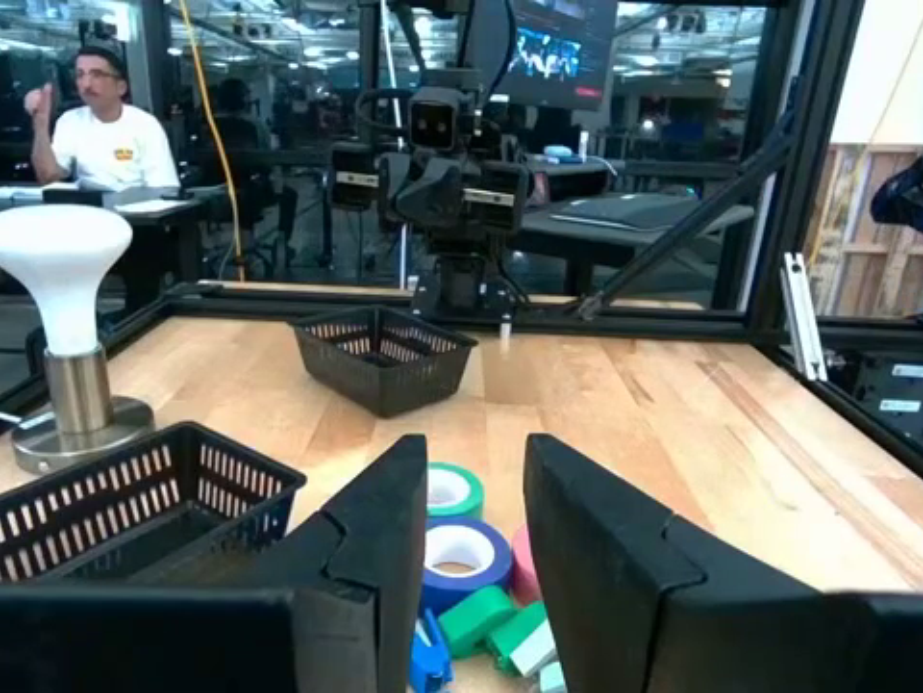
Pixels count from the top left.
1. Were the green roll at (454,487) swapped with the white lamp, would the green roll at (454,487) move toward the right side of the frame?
No
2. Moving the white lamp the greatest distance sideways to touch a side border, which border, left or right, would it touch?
Right
